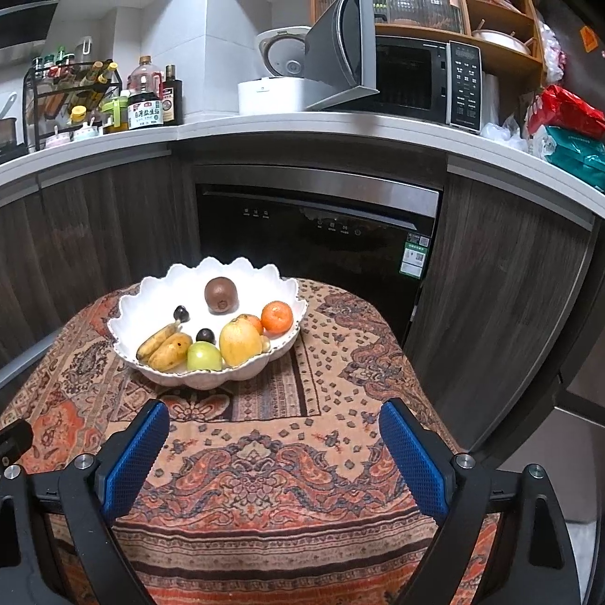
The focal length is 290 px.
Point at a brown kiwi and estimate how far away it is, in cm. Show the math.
Pixel: (221, 297)
Edge pixels: (217, 277), (225, 312)
Span in the image = √((225 − 217)² + (312 − 277)²) = 36 px
Actual span ≈ 6.1 cm
Depth = focal length × actual span ÷ span in the image = 290 × 6.1 ÷ 36 = 49.1 cm
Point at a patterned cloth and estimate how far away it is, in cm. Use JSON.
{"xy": [275, 494], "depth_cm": 24.1}
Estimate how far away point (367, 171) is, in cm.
45.7
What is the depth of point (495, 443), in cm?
53.0
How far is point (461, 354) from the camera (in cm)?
52.8
